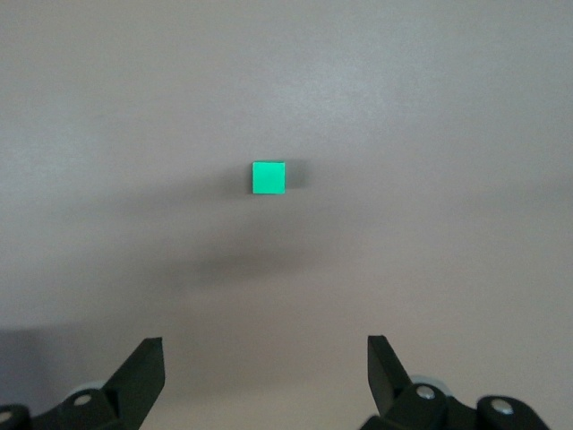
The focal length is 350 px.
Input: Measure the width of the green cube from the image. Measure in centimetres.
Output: I'd put it at 3.6 cm.
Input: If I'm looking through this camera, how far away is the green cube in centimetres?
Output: About 38.9 cm from the camera.
